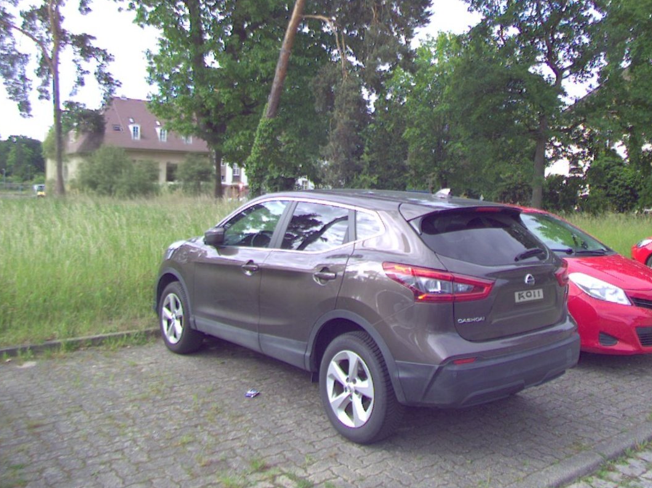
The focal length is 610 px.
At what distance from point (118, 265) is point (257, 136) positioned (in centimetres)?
2108

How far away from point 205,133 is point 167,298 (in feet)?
87.8

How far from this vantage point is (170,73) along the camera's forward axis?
31.8 metres

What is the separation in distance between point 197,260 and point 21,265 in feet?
7.61

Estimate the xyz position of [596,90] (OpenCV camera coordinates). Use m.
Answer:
(14.91, -8.13, 32.75)

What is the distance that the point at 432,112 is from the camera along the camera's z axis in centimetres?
5535

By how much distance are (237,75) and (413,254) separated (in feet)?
91.8

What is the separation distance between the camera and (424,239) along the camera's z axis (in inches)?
148

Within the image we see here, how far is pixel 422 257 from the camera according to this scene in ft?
12.3

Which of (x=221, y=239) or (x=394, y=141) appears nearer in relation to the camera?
(x=221, y=239)

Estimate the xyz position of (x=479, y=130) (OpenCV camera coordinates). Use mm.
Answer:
(9023, -6436, 35363)

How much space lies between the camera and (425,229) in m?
3.92

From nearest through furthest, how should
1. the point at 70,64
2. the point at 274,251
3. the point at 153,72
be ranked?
1. the point at 274,251
2. the point at 153,72
3. the point at 70,64

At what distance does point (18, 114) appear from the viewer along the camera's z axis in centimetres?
4259

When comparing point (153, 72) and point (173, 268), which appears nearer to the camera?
point (173, 268)

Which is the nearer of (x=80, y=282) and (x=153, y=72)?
(x=80, y=282)

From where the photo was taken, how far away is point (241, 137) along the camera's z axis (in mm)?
30452

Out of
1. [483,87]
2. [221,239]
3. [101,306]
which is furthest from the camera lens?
[483,87]

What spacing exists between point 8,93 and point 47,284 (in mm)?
40940

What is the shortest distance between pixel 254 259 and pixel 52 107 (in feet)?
136

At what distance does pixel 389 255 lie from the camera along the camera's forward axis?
3.81 m

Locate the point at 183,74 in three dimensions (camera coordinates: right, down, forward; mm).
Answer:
(-6923, -7977, 29552)

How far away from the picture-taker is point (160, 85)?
32.2m
